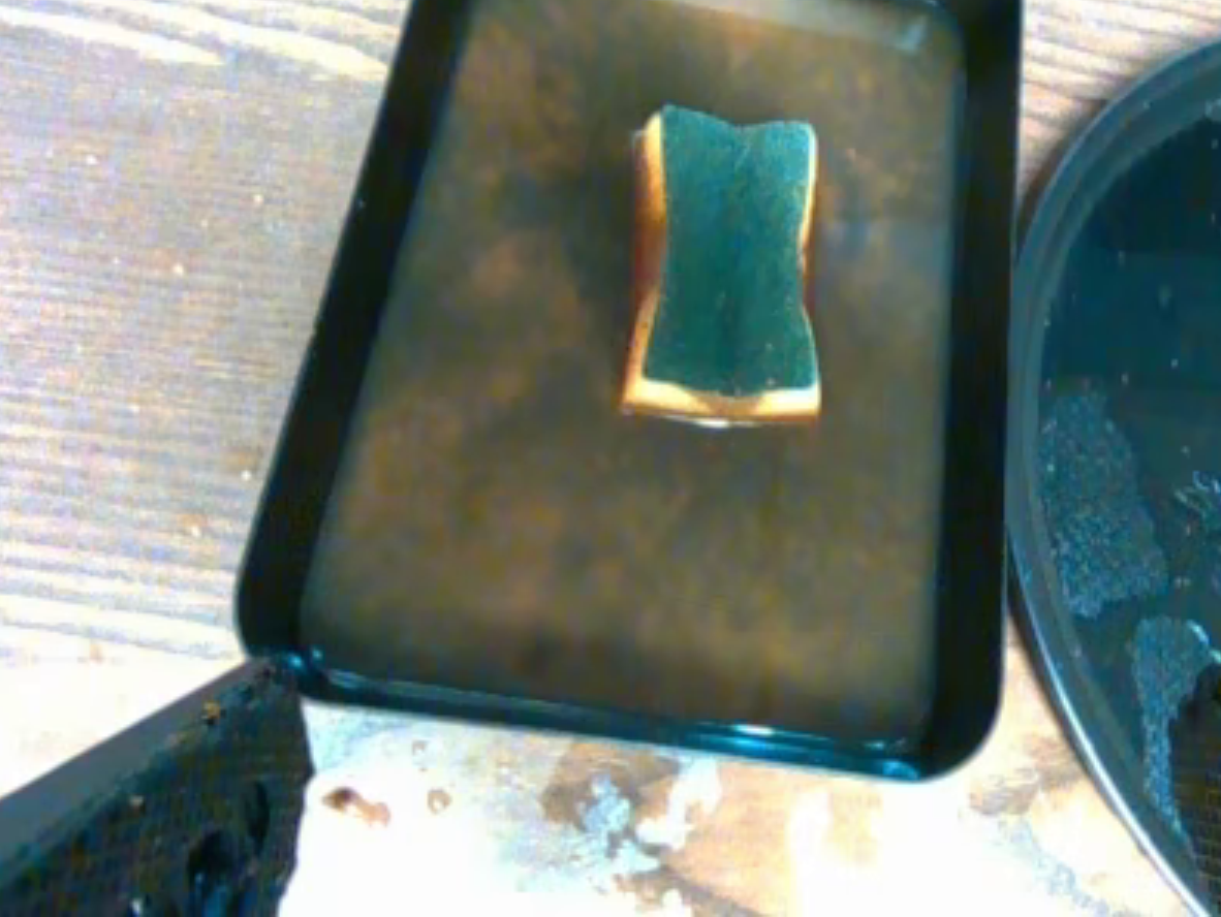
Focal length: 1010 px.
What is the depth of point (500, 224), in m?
0.309
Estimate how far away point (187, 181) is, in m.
0.301
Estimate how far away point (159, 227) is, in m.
0.295
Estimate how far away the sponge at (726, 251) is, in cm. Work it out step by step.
Actual size ≈ 8.9 cm
Edge pixels: (720, 423), (732, 129)
Size in pixels = √((732 − 720)² + (423 − 129)²) = 294 px
Distance = focal length × actual size ÷ size in pixels = 1010 × 8.9 ÷ 294 = 30.6 cm
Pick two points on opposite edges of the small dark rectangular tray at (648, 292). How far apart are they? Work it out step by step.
Actual size ≈ 18.7 cm
Edge pixels: (340, 251), (1006, 341)
Size in pixels = √((1006 − 340)² + (341 − 251)²) = 672 px
